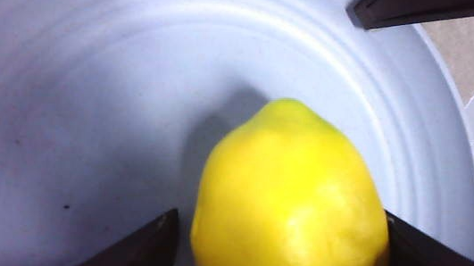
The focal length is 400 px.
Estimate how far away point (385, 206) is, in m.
0.181
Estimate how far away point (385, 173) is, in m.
0.182
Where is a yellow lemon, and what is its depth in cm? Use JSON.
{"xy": [290, 236], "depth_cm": 9.2}
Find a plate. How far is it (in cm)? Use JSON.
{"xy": [137, 40], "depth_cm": 15.1}
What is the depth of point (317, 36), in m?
0.173
